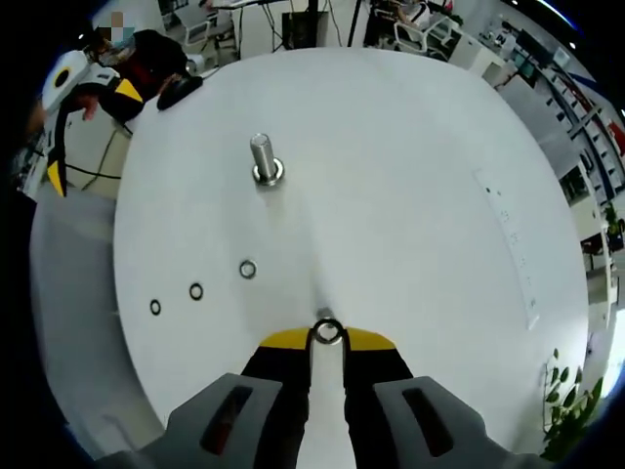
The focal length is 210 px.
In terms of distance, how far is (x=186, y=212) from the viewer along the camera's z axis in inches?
8.33

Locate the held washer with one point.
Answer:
(327,333)

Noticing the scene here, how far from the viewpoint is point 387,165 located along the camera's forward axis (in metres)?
0.245

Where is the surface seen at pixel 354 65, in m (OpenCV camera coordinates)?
(0.077, -0.375, 0.327)

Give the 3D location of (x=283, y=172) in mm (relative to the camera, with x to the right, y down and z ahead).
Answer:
(-39, -74, 217)

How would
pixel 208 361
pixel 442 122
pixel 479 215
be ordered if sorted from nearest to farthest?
pixel 208 361, pixel 479 215, pixel 442 122

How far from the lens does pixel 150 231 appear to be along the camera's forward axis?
0.202 m

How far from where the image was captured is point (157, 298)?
0.591 ft

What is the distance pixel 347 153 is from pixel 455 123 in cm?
26.8

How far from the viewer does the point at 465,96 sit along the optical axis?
1.154 ft

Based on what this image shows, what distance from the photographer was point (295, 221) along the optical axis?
216mm

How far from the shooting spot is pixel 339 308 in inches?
7.61

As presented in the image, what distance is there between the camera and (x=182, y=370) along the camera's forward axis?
0.159 m

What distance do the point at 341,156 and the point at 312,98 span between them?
13.5 centimetres

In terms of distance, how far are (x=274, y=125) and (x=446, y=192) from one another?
0.841 feet

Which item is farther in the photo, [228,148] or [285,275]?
[228,148]

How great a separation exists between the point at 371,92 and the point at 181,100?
1.226 feet
